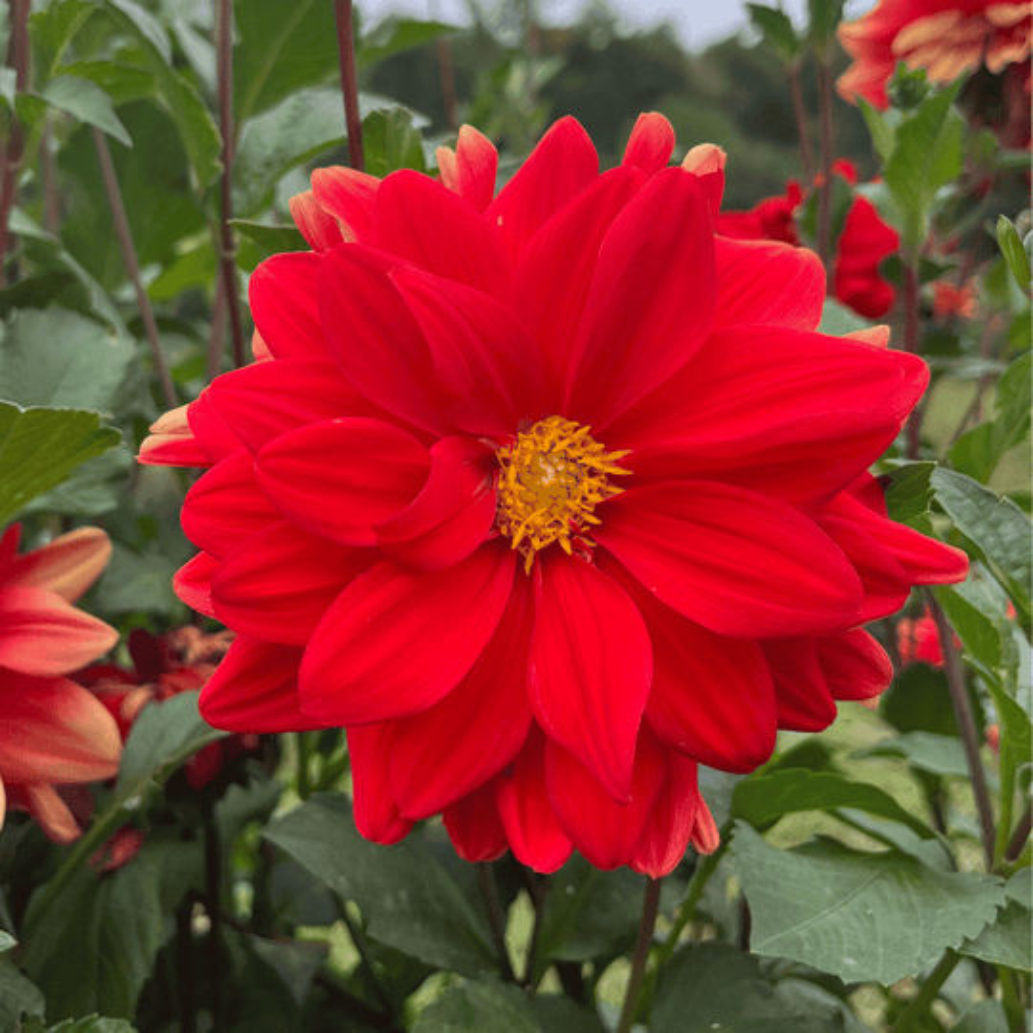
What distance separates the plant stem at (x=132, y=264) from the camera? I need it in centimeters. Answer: Approx. 34 cm
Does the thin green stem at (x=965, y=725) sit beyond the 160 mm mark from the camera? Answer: Yes
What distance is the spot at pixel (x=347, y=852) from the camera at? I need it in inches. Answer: Approx. 11 in
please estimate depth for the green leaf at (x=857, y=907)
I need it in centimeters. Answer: Approx. 25 cm
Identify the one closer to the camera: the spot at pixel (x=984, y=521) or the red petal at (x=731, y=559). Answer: The red petal at (x=731, y=559)
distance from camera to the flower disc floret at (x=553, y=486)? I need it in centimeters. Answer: Approx. 22 cm
